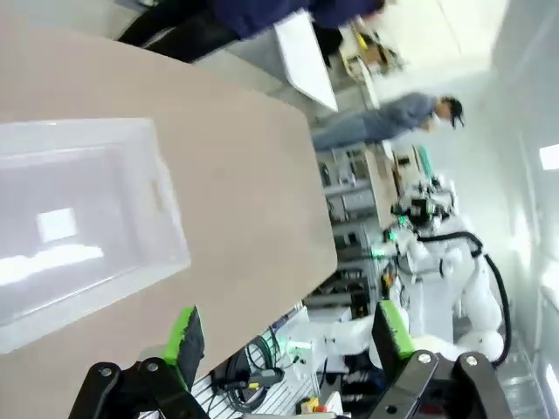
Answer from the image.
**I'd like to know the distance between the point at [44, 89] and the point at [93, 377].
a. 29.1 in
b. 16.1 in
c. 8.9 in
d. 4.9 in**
b.

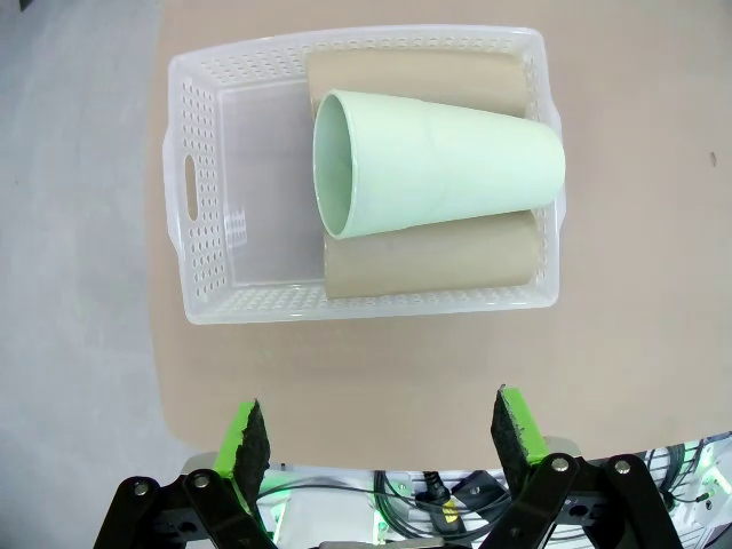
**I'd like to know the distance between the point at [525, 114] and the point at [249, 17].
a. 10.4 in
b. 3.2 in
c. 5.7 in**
a.

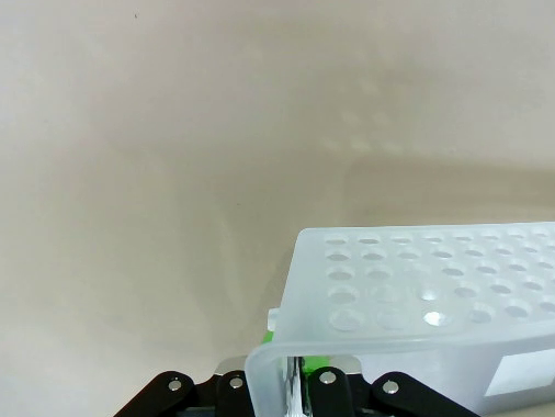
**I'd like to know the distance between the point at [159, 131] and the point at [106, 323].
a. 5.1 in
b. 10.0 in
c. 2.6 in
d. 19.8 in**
a.

